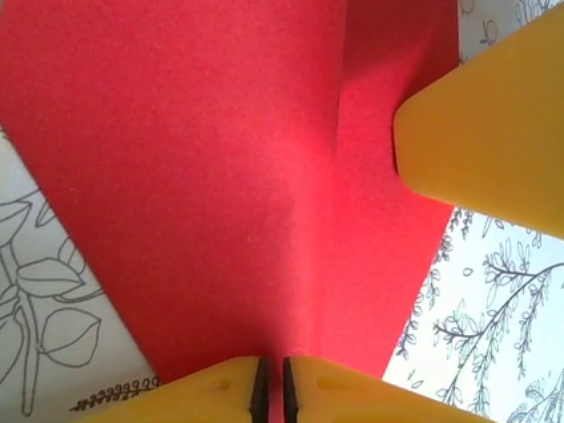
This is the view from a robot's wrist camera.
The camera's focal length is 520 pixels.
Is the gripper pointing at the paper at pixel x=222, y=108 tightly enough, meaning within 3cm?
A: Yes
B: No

B

